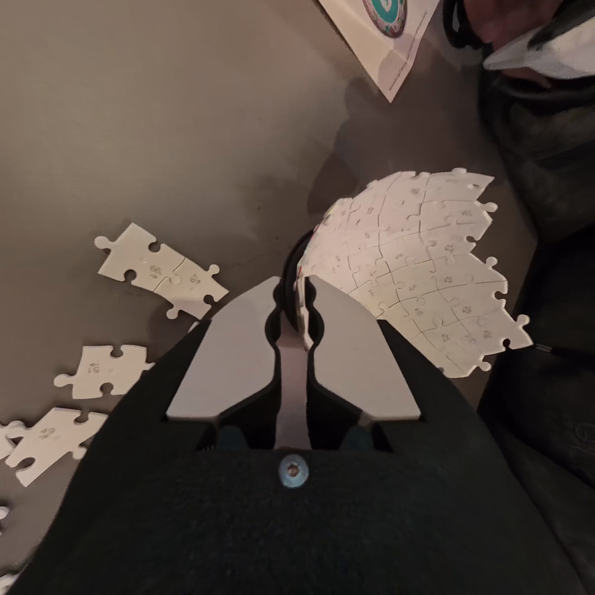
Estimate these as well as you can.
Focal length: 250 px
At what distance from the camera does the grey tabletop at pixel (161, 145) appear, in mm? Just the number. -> 123
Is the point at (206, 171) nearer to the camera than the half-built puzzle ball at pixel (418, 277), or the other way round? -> point at (206, 171)
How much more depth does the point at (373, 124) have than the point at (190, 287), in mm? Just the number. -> 43
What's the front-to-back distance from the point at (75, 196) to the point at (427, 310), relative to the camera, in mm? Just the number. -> 68
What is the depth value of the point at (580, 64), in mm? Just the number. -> 64
